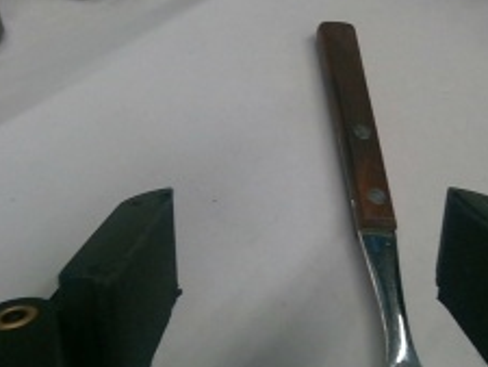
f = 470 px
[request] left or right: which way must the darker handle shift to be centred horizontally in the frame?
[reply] left
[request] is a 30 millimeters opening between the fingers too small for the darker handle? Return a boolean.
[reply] false
